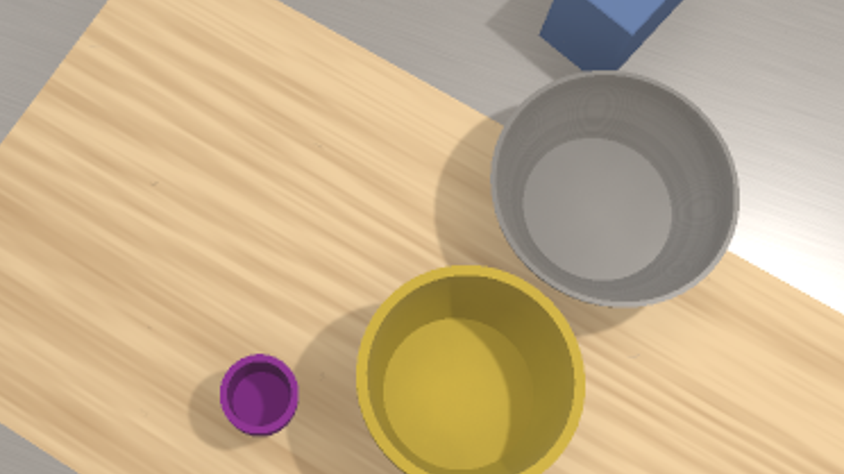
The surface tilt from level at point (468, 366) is 0 deg.
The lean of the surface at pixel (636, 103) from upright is 26 deg.
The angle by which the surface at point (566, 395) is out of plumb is 9 deg.
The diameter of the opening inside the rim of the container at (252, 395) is 31 millimetres.
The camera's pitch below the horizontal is 74 deg.
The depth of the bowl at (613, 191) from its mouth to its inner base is 38 millimetres.
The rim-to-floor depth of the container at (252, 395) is 24 millimetres.
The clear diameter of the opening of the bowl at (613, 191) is 116 millimetres.
